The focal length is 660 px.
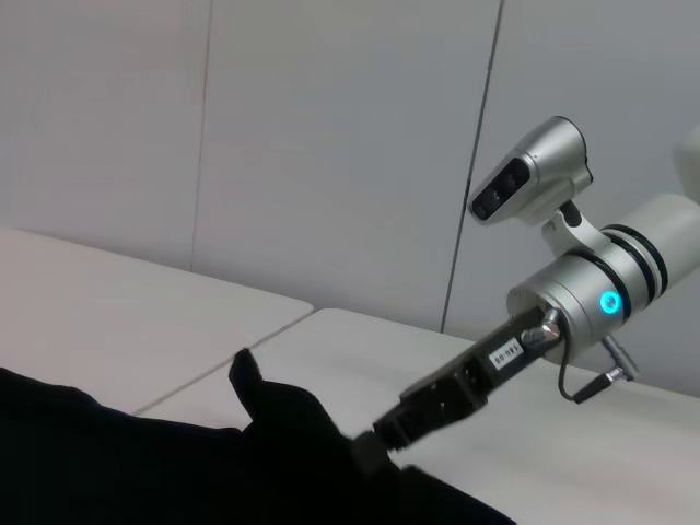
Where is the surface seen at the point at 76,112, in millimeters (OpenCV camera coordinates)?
(-372, -215, 939)

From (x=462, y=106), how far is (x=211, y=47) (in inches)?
13.09

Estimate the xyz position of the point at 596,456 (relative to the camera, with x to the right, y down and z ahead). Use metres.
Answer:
(0.215, 0.162, 0.571)

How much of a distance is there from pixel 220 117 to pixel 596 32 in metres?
0.469

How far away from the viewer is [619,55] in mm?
744

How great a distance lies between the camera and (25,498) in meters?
0.407

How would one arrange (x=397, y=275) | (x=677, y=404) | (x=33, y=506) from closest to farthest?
(x=33, y=506), (x=677, y=404), (x=397, y=275)

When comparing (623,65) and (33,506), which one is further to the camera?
(623,65)

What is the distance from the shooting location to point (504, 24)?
30.28 inches

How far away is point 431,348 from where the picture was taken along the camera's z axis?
0.775m

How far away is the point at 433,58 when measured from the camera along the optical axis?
79.9 centimetres

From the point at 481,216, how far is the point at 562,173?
0.206ft

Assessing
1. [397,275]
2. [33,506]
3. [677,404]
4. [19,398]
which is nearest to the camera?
[33,506]

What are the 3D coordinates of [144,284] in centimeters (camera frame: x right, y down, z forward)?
(-24.9, 2.4, 84.3)

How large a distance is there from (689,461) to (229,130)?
0.646 m

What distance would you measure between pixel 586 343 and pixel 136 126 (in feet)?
2.268

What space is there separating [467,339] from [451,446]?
12.74 inches

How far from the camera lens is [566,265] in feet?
1.553

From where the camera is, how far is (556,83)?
76.8 centimetres

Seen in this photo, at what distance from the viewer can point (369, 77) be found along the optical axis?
824 millimetres

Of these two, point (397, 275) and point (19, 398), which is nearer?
point (19, 398)

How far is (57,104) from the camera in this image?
0.944m

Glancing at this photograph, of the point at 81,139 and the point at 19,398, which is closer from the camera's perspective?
the point at 19,398
